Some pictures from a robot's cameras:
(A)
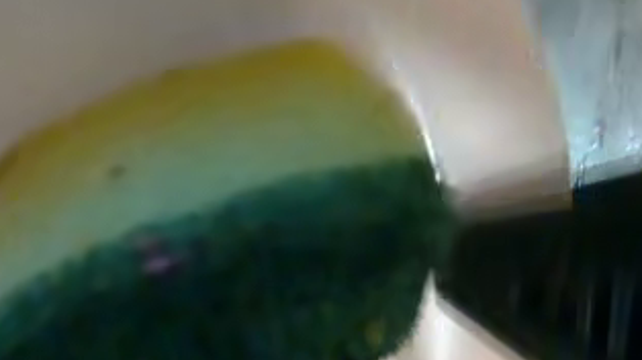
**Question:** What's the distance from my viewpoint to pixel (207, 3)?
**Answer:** 8.8 cm.

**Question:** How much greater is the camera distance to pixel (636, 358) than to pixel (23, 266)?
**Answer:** 2.5 cm.

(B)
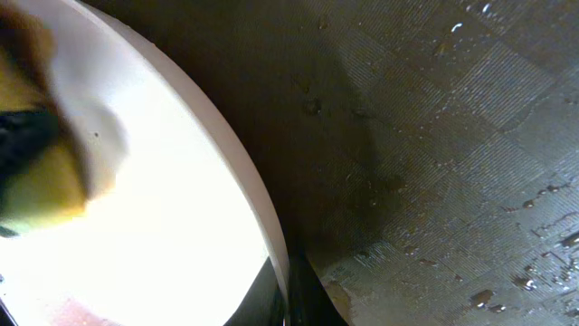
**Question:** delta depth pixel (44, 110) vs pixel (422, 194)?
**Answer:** 4.0 cm.

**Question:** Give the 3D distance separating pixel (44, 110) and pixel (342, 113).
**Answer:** 11.5 cm.

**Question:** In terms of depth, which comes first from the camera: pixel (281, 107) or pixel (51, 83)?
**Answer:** Pixel (281, 107).

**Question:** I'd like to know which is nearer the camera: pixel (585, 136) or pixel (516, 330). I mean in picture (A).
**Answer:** Pixel (516, 330).

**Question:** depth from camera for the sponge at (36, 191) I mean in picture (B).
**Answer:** 11.7 cm.

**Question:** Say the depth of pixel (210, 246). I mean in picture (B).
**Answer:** 11.3 cm.

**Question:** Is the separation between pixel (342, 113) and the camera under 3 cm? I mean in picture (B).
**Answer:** No.

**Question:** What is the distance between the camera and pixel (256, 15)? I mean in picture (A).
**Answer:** 9.2 cm.

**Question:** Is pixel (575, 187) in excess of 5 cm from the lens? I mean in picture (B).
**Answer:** Yes.

